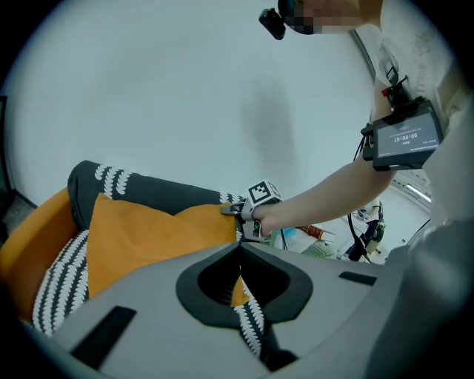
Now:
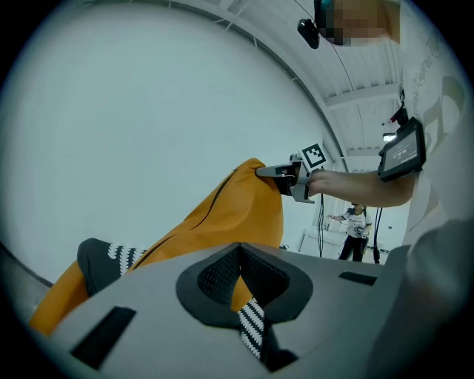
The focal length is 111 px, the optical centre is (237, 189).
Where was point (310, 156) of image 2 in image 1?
moved
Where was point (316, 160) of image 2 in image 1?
moved
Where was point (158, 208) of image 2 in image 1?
[154, 122]
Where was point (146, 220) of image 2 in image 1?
[139, 138]
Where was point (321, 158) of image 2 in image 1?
moved
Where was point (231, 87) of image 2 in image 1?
out of view
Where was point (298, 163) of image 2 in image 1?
moved
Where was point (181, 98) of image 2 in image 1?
out of view
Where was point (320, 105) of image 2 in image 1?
out of view
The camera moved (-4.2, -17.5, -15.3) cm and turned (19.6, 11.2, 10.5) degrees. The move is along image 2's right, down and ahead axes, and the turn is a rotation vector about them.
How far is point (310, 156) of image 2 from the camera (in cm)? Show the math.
Same point in image 1: it moved, so can't triangulate
Depth by eye ≈ 24.3 cm
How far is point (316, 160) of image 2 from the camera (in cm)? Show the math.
Same point in image 1: it moved, so can't triangulate
Depth by eye ≈ 24.1 cm
